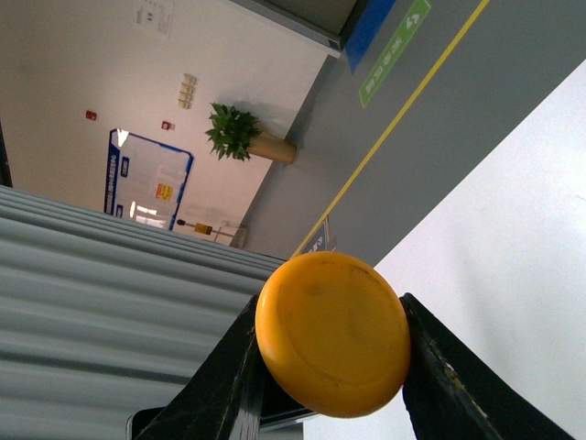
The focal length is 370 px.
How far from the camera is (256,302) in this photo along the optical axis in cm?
9.2

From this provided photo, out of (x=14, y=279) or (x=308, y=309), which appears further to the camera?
(x=14, y=279)

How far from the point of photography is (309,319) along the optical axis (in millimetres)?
77

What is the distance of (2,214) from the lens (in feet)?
5.654

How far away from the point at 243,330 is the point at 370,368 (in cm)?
2.9

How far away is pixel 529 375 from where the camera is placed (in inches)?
12.92

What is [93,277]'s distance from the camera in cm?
173.9

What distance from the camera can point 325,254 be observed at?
0.289 ft

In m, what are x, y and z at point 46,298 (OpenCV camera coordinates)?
(-1.100, 0.330, 1.604)

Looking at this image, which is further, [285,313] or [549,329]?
[549,329]

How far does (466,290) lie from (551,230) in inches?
4.48

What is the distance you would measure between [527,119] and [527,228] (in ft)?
0.417

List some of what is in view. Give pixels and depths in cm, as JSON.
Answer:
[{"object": "yellow button", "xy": [333, 334], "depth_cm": 7.7}, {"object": "white table", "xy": [514, 266], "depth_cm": 37.3}]

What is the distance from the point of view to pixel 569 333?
0.307 meters

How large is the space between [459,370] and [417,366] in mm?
12

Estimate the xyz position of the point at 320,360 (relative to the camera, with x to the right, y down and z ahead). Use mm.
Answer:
(5, 28, 73)

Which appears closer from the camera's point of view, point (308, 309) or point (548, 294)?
point (308, 309)

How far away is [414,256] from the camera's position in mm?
525
